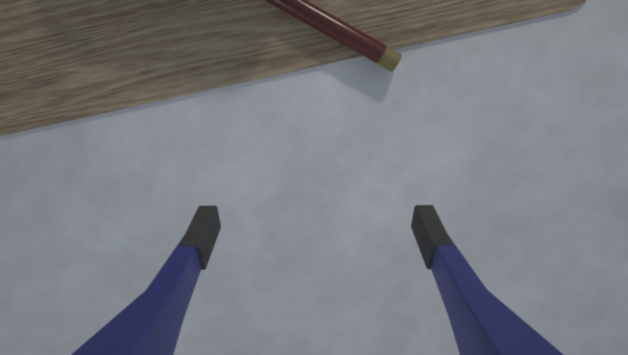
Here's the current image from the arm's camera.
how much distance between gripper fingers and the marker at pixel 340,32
13.9 centimeters

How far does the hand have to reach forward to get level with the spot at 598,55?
13.5 centimeters

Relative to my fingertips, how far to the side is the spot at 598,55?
Right by 19.8 centimeters

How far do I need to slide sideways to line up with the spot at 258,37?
Left by 4.0 centimeters

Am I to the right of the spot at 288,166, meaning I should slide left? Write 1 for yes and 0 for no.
1

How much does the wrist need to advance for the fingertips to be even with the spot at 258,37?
14.0 centimeters

